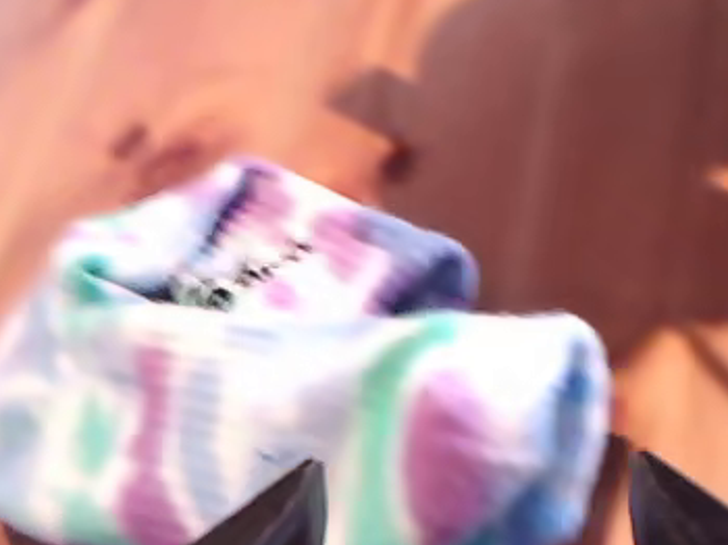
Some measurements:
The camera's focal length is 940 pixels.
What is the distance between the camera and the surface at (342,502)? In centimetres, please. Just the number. 17.1
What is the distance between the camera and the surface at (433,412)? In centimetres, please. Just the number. 15.7
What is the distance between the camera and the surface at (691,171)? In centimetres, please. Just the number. 21.7
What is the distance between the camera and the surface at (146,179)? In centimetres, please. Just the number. 31.5
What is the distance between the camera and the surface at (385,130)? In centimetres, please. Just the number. 27.5
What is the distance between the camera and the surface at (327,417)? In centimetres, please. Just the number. 17.5
